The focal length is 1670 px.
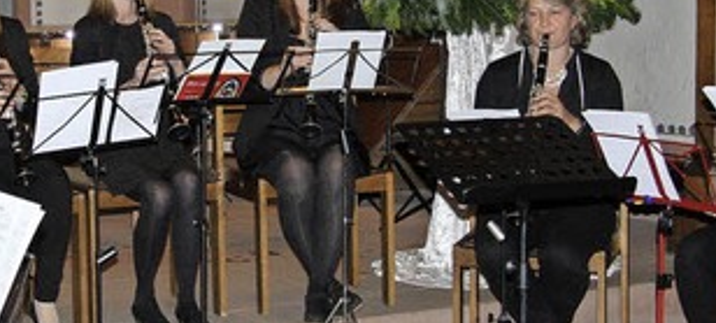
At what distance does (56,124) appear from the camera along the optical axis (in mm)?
4764

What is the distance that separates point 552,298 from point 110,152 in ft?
5.13

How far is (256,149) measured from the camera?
19.2 ft

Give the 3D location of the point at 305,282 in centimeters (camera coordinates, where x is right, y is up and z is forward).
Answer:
(-20, -47, 648)

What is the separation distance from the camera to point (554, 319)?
214 inches

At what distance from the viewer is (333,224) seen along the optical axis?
5.76 m

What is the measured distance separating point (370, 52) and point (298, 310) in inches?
45.4

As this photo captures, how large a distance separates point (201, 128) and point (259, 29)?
0.72 metres

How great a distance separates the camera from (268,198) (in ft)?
19.1

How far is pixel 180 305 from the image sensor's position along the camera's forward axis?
566cm

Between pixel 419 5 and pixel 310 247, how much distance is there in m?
1.04

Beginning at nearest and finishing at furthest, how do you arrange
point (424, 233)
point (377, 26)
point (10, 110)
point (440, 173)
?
1. point (440, 173)
2. point (10, 110)
3. point (377, 26)
4. point (424, 233)

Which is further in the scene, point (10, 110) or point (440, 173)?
point (10, 110)

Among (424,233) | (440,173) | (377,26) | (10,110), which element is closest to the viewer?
(440,173)

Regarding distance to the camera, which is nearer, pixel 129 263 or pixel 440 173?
pixel 440 173

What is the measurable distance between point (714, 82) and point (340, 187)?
1724 mm

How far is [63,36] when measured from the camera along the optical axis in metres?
9.03

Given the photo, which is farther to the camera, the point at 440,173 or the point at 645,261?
the point at 645,261

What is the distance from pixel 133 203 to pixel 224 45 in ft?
2.98

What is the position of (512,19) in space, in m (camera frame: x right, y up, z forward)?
(0.57, 0.53, 6.23)

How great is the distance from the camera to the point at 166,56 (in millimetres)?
4970

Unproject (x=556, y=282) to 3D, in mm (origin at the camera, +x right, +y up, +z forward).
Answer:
(634, -386, 5386)

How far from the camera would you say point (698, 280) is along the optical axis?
5176mm
